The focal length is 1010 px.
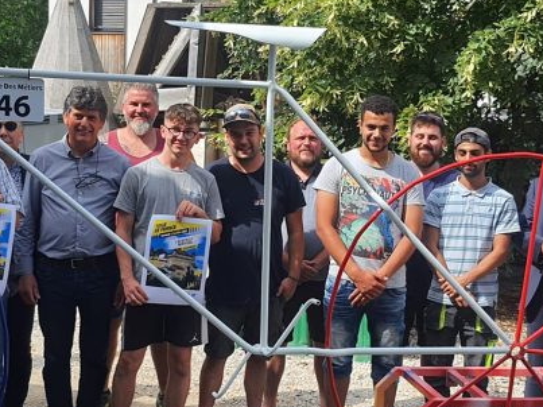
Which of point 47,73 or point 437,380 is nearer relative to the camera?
point 47,73

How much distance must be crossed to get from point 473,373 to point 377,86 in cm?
490

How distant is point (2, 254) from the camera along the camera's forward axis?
4.28 meters

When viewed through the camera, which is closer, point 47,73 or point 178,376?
point 47,73

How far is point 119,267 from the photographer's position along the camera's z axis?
15.9 feet

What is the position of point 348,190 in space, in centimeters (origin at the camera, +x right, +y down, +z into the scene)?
(38, -6, 500)

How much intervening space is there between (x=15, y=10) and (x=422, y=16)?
33842 millimetres

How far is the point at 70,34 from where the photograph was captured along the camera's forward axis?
12.3 meters

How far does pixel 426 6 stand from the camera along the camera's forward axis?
8.91 meters

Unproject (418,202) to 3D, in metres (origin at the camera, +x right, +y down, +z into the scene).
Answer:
(0.71, 0.00, 4.90)

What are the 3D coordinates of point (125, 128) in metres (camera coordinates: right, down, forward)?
(-0.78, -0.40, 5.40)

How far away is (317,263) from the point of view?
535cm

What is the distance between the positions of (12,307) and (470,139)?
2.52m

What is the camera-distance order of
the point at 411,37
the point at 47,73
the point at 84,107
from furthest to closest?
the point at 411,37 → the point at 84,107 → the point at 47,73

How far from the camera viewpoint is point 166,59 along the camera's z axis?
1172 cm

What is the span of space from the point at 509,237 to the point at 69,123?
2.27 metres

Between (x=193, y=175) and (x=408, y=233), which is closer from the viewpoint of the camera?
(x=408, y=233)

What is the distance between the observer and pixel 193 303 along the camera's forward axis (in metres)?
3.89

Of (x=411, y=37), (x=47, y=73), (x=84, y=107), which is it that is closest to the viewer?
(x=47, y=73)

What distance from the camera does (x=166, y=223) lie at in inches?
170

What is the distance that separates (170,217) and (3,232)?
2.34ft

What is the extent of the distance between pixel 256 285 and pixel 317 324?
0.74 metres

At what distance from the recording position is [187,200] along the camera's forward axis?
4730mm
